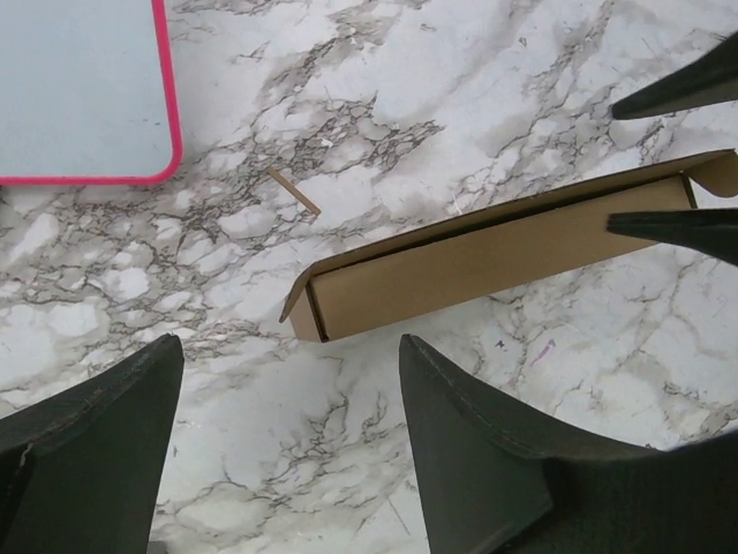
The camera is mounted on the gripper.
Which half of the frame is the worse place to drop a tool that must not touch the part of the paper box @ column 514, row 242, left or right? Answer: Right
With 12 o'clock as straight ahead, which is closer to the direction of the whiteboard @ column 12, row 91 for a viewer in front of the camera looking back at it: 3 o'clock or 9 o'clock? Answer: 3 o'clock
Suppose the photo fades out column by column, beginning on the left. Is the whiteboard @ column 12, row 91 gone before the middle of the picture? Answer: Yes
